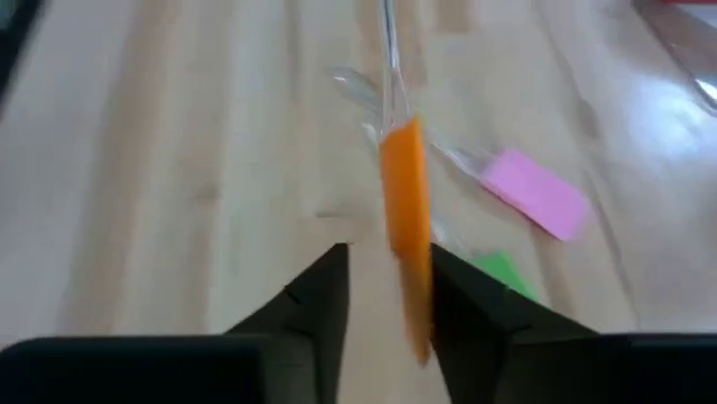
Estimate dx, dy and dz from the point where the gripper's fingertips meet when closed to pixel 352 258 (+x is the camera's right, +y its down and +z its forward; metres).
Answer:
(-0.013, 0.013, 0.091)

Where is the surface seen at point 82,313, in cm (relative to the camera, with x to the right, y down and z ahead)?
(-13.9, 5.7, 18.3)

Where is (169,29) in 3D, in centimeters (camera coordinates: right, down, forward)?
(-13.6, -12.4, 26.2)

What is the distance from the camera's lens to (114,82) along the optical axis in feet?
0.79

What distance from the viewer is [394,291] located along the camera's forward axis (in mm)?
194

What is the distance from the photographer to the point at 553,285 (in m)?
0.20

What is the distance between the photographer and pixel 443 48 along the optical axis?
0.868 feet

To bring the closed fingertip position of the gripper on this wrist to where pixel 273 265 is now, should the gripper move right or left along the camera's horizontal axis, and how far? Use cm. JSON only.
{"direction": "left", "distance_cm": 5.5}

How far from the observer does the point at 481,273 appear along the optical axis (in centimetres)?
8.5

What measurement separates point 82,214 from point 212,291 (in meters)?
0.09

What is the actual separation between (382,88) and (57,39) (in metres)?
0.23

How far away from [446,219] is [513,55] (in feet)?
0.47

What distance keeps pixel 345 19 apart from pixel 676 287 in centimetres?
27.1

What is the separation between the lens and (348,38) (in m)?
0.27

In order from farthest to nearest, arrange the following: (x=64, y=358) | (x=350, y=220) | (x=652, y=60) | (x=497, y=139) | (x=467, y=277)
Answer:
(x=652, y=60)
(x=497, y=139)
(x=350, y=220)
(x=467, y=277)
(x=64, y=358)

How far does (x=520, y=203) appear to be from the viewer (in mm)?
211

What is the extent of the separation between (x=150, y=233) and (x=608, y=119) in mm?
296

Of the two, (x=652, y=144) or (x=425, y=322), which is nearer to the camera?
(x=425, y=322)

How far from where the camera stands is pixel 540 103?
0.811 feet

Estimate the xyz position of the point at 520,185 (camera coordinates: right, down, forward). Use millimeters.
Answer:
(96, -9, 215)

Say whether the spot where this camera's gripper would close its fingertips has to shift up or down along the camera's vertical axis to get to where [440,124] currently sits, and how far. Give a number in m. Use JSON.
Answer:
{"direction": "up", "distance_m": 0.068}

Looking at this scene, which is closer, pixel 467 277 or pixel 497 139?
pixel 467 277

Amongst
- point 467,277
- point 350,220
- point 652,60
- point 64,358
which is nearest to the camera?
point 64,358

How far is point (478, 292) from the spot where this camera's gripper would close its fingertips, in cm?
3.8

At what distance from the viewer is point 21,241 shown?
0.20 meters

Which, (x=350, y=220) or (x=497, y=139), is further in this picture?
(x=497, y=139)

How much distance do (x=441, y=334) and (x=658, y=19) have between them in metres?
0.34
